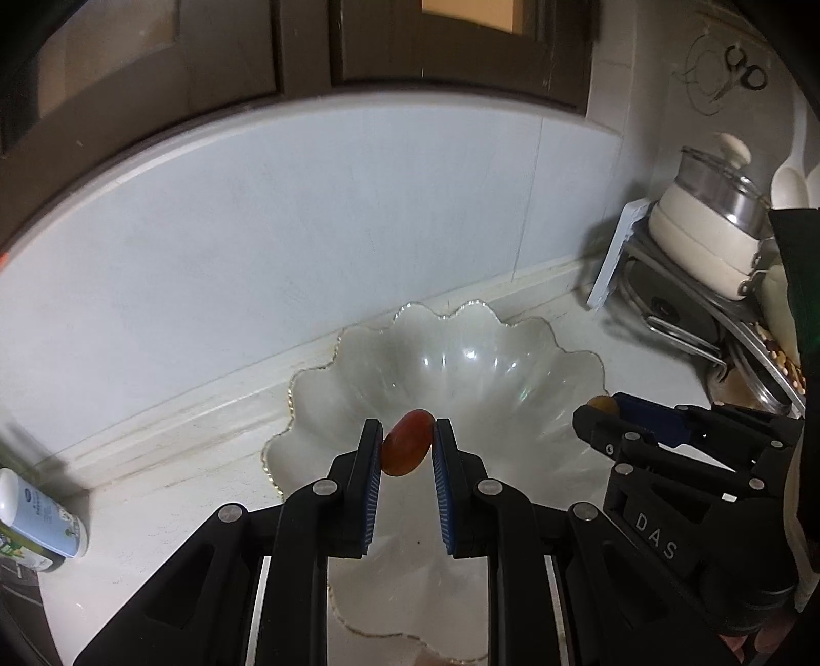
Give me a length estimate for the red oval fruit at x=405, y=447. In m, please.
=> 0.027
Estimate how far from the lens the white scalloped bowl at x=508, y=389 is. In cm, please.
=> 28.6
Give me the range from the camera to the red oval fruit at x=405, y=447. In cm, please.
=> 10.4
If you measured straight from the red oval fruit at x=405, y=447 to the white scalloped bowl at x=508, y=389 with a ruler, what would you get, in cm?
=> 20.6
